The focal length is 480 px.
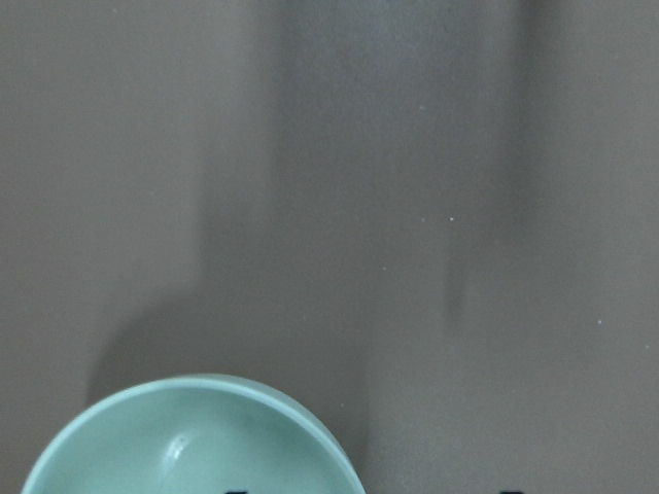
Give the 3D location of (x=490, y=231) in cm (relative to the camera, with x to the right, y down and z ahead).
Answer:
(7.4, -0.7, 22.1)

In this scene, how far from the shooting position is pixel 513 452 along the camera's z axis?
0.224 m

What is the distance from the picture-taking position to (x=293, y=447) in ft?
0.715

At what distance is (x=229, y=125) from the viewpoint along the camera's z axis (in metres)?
0.224

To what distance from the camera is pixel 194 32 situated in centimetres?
22.3

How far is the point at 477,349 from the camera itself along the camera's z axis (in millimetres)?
223

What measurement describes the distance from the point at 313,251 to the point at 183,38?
0.384 ft

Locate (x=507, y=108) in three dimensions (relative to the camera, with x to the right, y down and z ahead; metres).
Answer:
(0.081, -0.063, 0.219)

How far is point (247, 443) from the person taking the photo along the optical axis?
22.2 cm

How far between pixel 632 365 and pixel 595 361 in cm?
1.7

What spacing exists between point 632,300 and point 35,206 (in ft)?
0.935

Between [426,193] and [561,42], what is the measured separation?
3.62 inches

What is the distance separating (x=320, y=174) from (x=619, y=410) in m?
0.178

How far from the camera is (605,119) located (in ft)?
0.713

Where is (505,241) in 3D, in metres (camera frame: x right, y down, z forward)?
(0.081, -0.002, 0.221)

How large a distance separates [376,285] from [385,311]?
13 mm

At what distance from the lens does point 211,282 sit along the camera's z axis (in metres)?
0.226

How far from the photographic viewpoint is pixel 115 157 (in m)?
0.226
